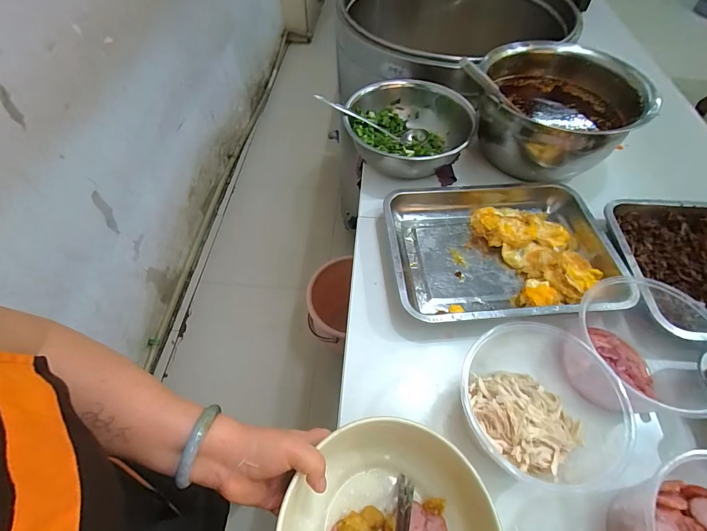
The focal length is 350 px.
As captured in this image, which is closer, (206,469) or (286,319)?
(206,469)

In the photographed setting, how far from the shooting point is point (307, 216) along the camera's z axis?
1695mm

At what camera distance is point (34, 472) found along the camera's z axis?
17.3 cm

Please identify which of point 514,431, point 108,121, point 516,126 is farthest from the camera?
point 108,121

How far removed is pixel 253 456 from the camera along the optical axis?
0.319 metres

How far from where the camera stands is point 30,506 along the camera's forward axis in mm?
164

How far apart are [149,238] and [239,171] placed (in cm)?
93.7

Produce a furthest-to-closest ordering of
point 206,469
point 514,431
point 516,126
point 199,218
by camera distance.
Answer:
point 199,218, point 516,126, point 514,431, point 206,469

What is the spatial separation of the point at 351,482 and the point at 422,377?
16.3cm

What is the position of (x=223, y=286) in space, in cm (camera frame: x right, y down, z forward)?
(-55.9, 9.2, 149.7)

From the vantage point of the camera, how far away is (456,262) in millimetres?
599

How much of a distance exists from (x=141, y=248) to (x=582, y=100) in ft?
4.142

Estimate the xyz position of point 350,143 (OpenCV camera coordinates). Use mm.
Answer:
(-16, -576, 1664)

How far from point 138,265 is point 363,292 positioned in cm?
91.0

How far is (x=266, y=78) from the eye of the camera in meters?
2.432

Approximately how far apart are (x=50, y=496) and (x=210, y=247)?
5.057ft

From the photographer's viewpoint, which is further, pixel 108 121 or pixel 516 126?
pixel 108 121

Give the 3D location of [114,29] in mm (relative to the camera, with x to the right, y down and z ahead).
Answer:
(-654, -645, 961)

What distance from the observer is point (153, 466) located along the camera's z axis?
312 millimetres

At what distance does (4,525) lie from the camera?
15.3 cm

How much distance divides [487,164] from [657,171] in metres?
1.680

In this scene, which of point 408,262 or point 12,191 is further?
point 12,191

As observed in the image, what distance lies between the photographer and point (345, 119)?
0.682 m
